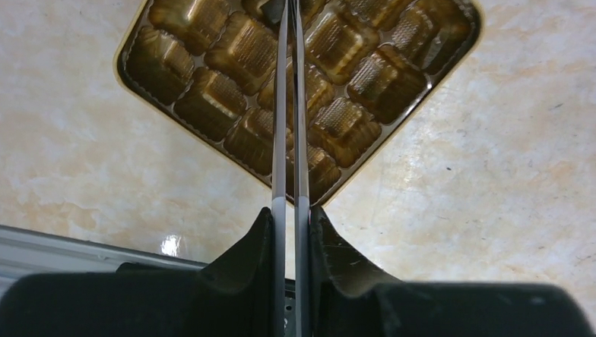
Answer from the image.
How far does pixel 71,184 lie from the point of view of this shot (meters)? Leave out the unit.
0.316
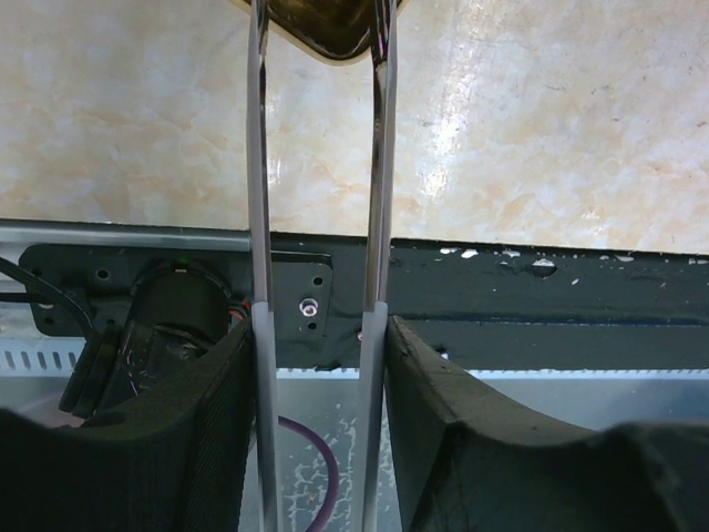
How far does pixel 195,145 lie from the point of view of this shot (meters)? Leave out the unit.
0.271
